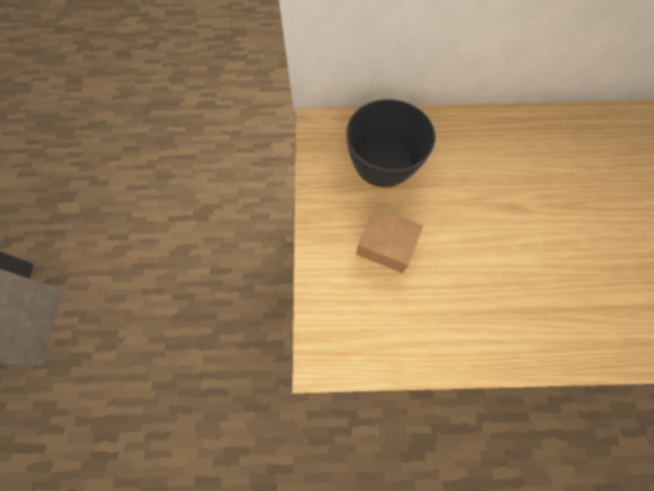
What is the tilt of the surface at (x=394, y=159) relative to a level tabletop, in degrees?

~0 degrees

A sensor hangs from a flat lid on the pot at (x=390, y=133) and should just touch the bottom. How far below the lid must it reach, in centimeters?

~12.9 centimetres

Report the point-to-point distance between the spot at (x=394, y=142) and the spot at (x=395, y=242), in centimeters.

~37.2 centimetres

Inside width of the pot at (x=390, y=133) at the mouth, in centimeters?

~23.1 centimetres

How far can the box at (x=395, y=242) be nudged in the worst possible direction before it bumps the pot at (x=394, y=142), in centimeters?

~8.3 centimetres

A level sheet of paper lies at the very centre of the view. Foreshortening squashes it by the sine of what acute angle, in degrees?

~69 degrees

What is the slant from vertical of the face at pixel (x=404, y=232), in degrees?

~90 degrees

